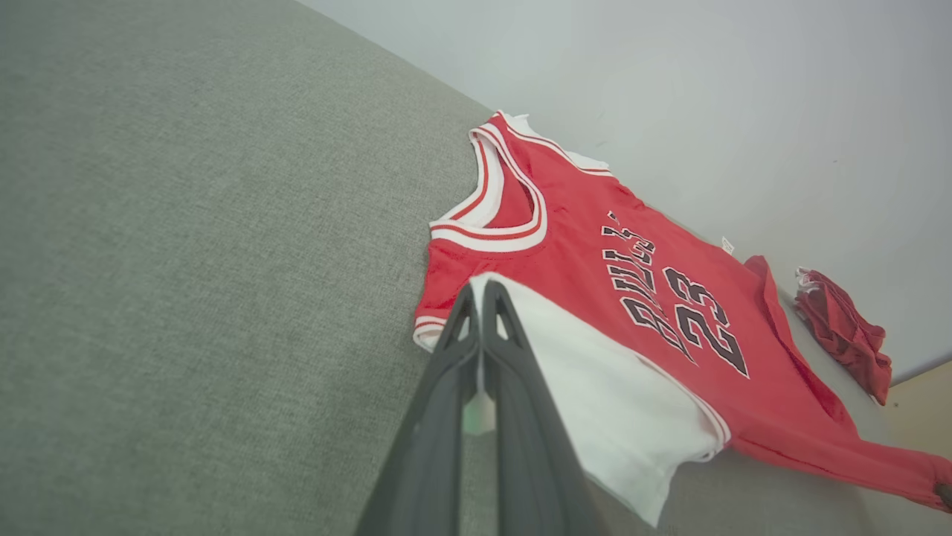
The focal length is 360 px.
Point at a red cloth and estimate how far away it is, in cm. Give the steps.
Position in the image: (848, 336)
Edges: (829, 353), (864, 319)
Size in the image = √((864 - 829)² + (353 - 319)²) = 49 px
Physical size ≈ 6.3 cm
Depth = focal length · physical size / size in the image = 360 · 6.3 / 49 = 46.3 cm
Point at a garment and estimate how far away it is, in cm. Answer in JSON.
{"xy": [652, 317], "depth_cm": 27.7}
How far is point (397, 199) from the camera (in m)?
0.228
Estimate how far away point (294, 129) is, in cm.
22.4
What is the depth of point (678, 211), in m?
0.711
